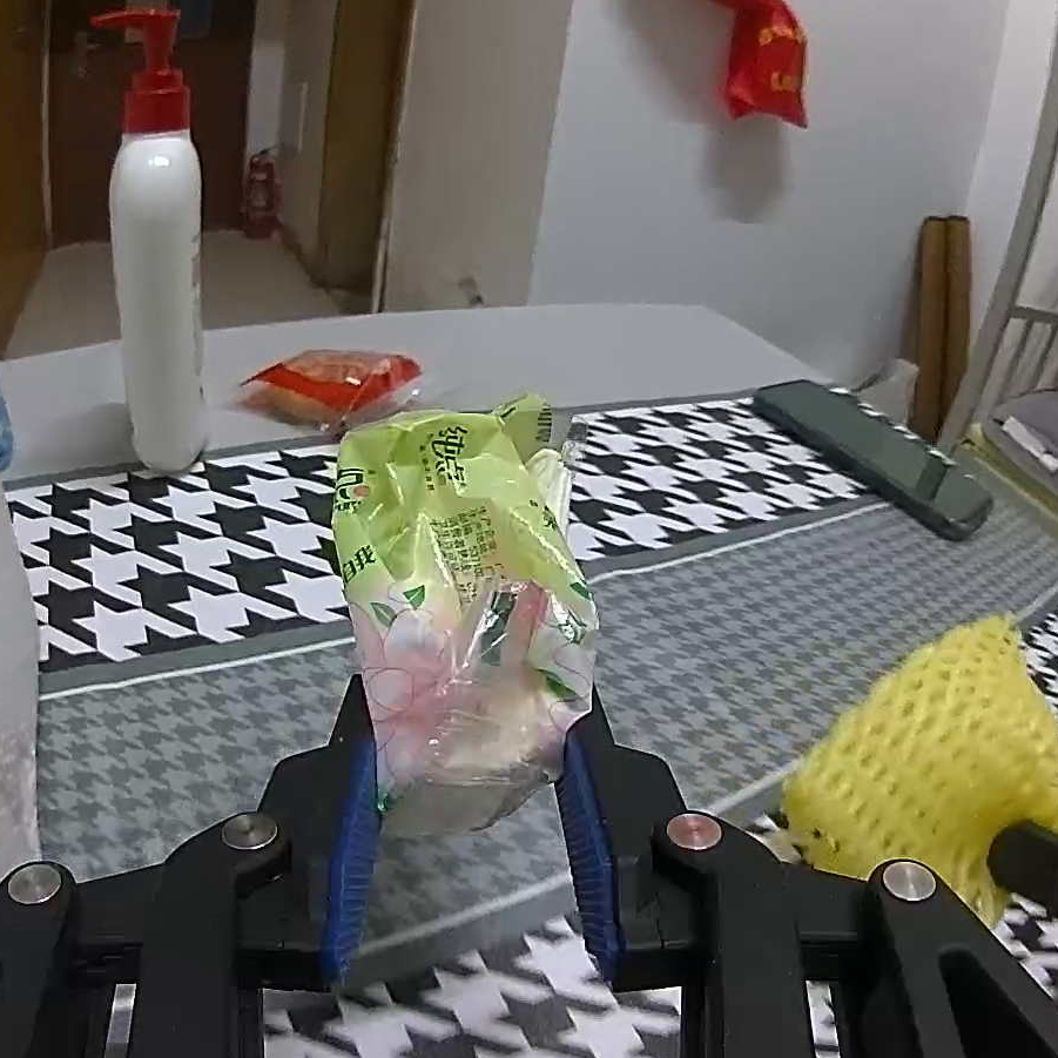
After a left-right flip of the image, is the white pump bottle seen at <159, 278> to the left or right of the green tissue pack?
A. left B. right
B
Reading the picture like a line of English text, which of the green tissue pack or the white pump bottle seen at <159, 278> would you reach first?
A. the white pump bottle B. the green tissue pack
A
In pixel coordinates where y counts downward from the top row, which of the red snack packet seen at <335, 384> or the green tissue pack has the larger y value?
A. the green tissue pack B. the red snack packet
A
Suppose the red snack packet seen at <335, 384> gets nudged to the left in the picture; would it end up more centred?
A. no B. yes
A
